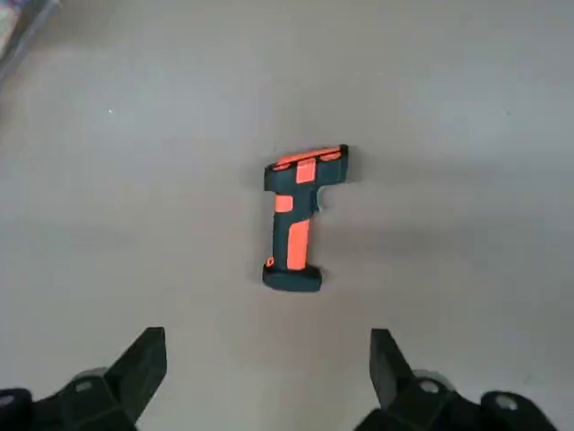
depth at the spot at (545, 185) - 44 cm
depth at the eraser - no eraser in view
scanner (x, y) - (296, 215)
